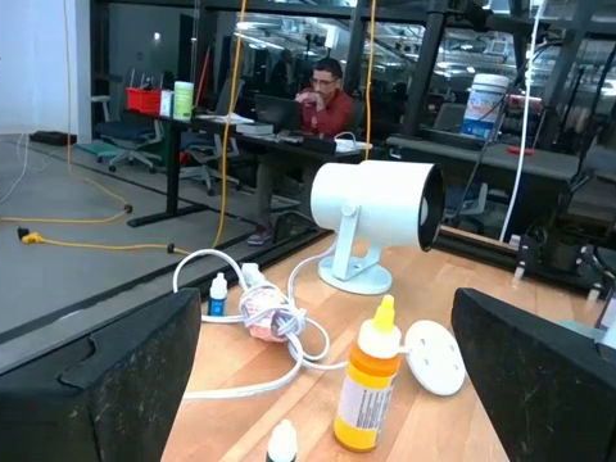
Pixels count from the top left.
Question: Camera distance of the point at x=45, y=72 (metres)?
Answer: 3.975

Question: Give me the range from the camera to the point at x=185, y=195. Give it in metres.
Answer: 3.526

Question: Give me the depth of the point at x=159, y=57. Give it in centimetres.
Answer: 402.4

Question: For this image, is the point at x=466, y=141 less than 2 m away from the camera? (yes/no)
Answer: Yes

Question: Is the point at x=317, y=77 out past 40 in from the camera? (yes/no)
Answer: Yes

